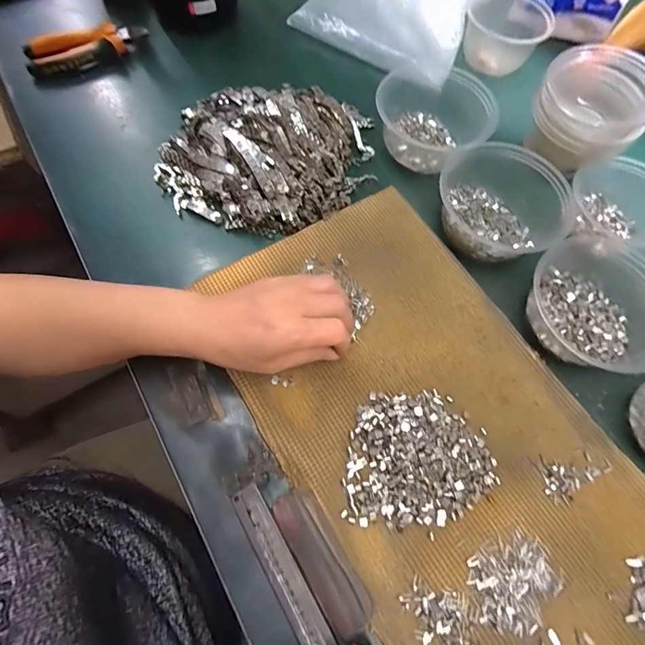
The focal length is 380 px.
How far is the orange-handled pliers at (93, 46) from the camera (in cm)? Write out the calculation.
Edge pixels: (28, 61), (149, 34)
Real size parallel to the image plane ≈ 15.9 cm
Size in pixels = √((149 − 28)² + (61 − 34)²) = 124 px
Depth = focal length × real size ÷ size in pixels = 380 × 15.9 ÷ 124 = 48.7 cm
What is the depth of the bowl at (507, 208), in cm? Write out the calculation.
Edge pixels: (441, 202), (575, 202)
Real size parallel to the image plane ≈ 14.2 cm
Size in pixels = 575 − 441 = 134 px
Depth = focal length × real size ÷ size in pixels = 380 × 14.2 ÷ 134 = 40.3 cm
